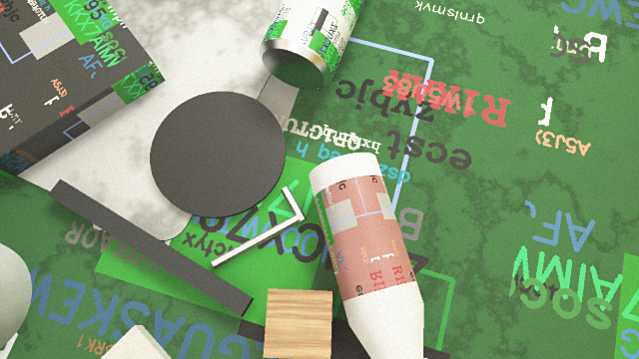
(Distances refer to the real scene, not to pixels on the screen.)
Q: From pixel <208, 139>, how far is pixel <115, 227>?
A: ~8.4 centimeters.
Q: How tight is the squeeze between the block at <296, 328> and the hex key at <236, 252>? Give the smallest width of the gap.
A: ~3.2 centimeters.
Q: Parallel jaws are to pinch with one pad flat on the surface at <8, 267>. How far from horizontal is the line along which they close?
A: ~7 degrees.
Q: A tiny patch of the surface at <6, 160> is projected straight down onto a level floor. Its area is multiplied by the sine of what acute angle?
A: ~1 degree.
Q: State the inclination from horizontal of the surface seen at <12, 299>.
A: ~83 degrees.
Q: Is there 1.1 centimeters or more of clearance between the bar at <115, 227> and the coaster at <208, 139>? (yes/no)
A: Yes.
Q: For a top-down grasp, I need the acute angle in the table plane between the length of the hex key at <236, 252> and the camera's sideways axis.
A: ~30 degrees.
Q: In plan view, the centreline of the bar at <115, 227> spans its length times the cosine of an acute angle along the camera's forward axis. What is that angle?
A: ~60 degrees.
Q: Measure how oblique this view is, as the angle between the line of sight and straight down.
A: ~18 degrees.
